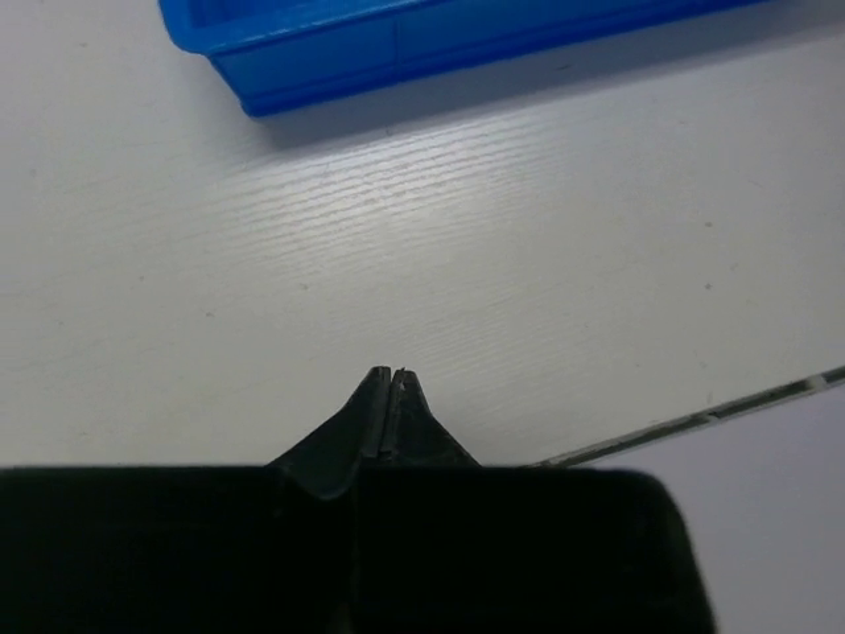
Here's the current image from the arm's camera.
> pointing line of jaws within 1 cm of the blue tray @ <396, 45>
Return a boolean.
false
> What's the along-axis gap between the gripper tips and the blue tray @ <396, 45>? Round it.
0.17 m
